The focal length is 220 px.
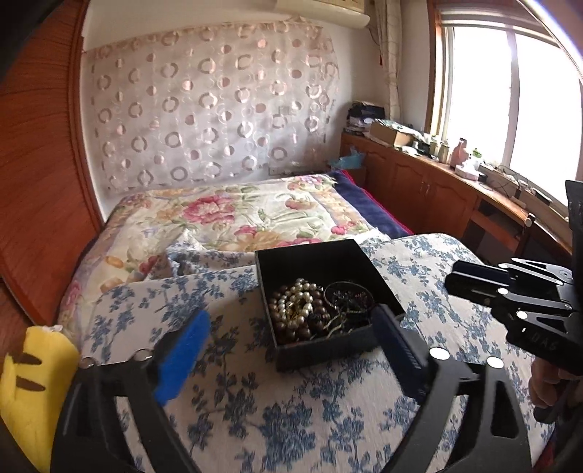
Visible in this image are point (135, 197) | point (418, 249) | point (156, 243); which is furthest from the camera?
point (135, 197)

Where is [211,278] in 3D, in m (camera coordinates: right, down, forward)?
(-0.110, 0.043, 0.294)

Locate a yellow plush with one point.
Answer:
[32,389]

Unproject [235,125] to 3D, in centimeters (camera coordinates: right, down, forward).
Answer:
(-48.8, -105.9, 170.0)

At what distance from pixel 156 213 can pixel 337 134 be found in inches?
72.11

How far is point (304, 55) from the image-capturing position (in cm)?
145.2

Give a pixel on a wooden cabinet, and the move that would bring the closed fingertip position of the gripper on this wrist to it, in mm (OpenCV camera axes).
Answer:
(429, 189), offset (928, -425, 1139)

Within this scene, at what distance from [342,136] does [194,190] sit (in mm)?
1572

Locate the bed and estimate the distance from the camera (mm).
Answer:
(237, 215), 1016 mm

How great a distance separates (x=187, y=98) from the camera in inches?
55.32

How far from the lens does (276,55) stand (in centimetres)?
140.3

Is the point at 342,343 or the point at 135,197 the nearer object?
the point at 342,343

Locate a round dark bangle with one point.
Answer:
(349, 295)

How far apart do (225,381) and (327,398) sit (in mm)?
99

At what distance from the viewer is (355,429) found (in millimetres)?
147

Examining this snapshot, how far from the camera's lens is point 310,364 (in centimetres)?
19.9

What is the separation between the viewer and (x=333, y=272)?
0.292m

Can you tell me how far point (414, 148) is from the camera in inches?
57.07

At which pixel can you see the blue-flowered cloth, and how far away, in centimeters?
(276, 411), 16.4 centimeters

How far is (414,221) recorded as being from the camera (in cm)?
146.4

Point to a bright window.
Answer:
(510, 98)

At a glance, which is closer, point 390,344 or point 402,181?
point 390,344

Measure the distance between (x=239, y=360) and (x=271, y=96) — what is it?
6.667ft
